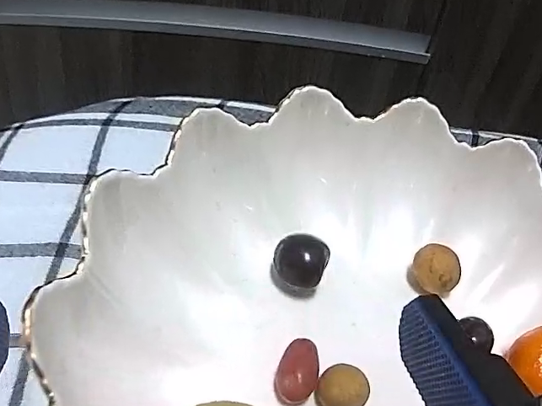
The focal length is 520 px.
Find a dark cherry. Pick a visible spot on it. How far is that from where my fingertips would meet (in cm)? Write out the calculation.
Where the fingertips would meet: pixel (203, 294), depth ≈ 13.1 cm
Dark cherry: pixel (301, 264), depth ≈ 23.8 cm
Ahead = object depth − fingertip depth = 23.8 − 13.1 = 10.7 cm
Right of the fingertips ≈ 4.6 cm
Down from the fingertips ≈ 1.5 cm
Straight-line distance = √(ahead² + right² + down²) = √(10.7² + 4.6² + 1.5²) = 11.7 cm
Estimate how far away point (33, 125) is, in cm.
33.5
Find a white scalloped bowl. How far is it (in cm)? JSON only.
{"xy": [378, 132], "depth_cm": 26.7}
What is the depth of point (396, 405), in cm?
20.6
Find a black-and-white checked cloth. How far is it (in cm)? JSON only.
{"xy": [8, 191], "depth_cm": 28.6}
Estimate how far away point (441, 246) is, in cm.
24.4
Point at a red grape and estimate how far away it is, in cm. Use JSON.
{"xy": [296, 370], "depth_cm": 20.3}
